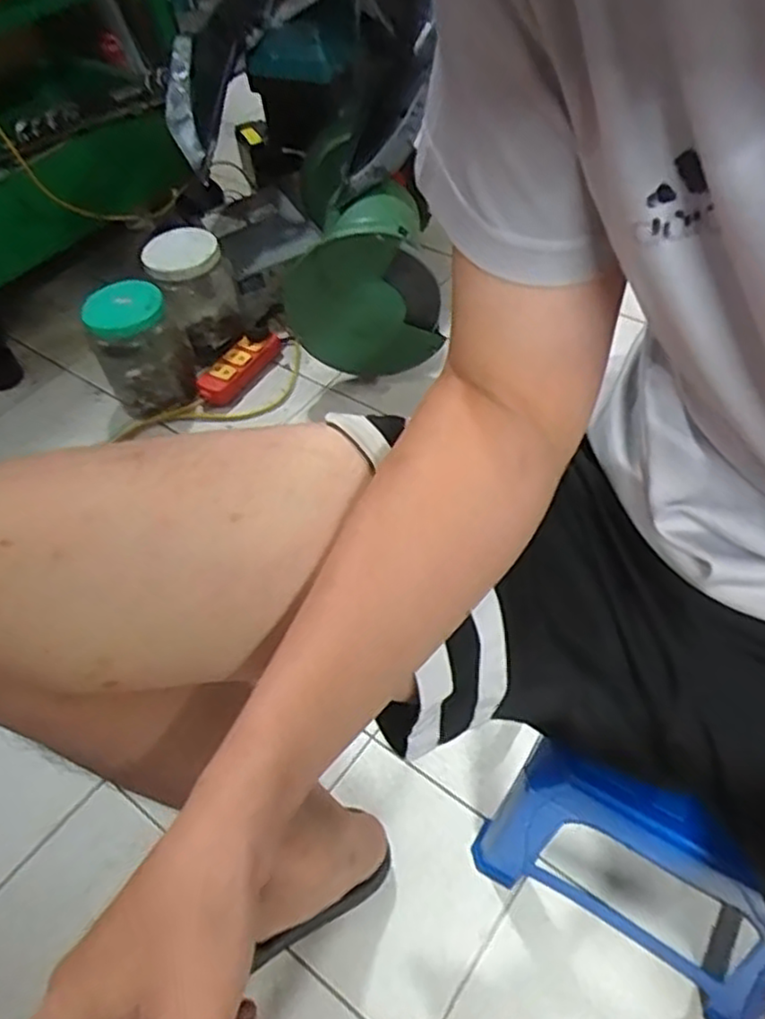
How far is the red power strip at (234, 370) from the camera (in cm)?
112.8
